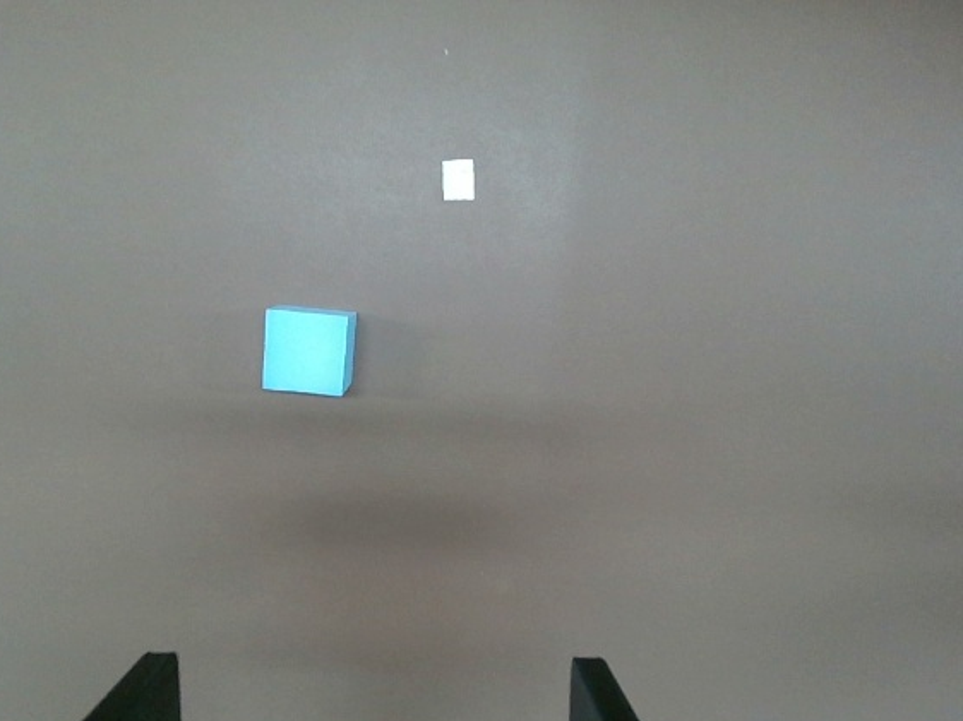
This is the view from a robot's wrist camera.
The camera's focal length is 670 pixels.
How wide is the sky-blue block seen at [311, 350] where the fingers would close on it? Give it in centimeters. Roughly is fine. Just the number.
6
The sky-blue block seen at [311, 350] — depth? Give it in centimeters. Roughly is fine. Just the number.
48
